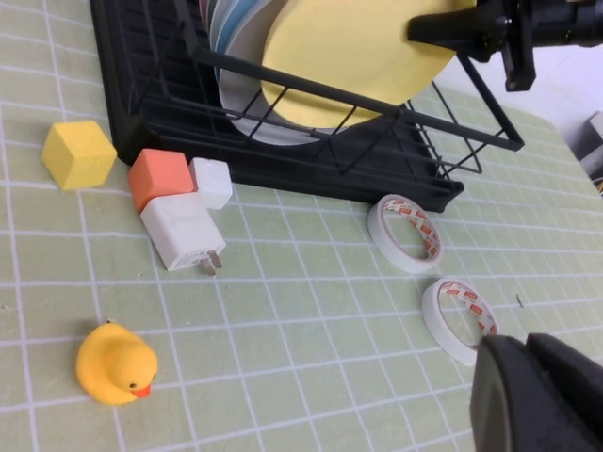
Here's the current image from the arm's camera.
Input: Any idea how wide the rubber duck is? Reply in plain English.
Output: Probably around 2.0 inches.
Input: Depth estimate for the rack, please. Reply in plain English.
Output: The rack sits about 17.4 inches away.
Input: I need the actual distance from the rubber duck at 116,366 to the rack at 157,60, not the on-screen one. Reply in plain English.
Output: I'd say 9.3 inches.
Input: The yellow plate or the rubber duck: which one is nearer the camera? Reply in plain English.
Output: Closer: the rubber duck
